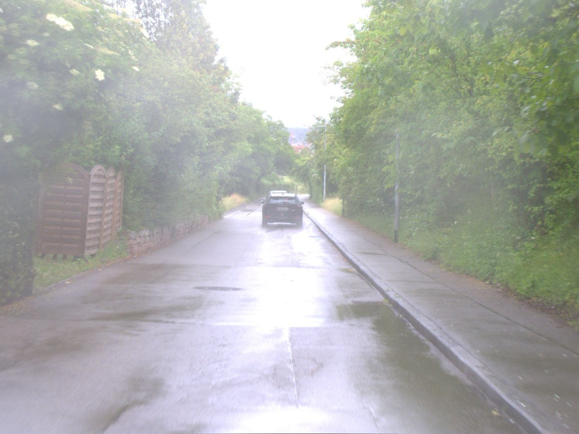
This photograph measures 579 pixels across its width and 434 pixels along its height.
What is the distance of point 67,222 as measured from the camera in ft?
79.6

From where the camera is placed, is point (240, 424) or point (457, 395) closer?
point (240, 424)

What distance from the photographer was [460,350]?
11506mm

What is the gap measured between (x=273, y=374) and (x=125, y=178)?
17.5 metres

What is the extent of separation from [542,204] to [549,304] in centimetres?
368

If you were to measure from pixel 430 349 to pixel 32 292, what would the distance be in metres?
6.58

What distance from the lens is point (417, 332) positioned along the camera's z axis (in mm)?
14194

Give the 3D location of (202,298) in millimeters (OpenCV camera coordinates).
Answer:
(-1190, 1116, 17015)

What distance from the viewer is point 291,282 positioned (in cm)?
2081

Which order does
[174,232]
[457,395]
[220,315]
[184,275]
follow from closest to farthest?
[457,395] → [220,315] → [184,275] → [174,232]

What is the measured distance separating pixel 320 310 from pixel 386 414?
7681 mm

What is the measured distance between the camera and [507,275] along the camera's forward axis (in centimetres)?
1881

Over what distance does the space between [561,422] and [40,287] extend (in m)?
10.7

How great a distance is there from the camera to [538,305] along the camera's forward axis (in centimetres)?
1567

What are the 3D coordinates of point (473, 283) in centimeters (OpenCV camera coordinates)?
(290, 103, 1953)

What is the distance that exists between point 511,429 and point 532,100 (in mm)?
8891

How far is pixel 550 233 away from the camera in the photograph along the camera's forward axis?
1910 cm

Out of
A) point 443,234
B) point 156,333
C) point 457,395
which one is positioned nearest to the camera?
point 457,395

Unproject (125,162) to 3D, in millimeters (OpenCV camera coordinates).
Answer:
(-3778, -1241, 28535)

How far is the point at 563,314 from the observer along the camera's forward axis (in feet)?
47.9

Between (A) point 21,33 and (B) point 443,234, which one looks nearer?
(A) point 21,33

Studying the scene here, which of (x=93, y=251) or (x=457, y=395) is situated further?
(x=93, y=251)

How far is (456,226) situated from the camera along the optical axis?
27.5 meters
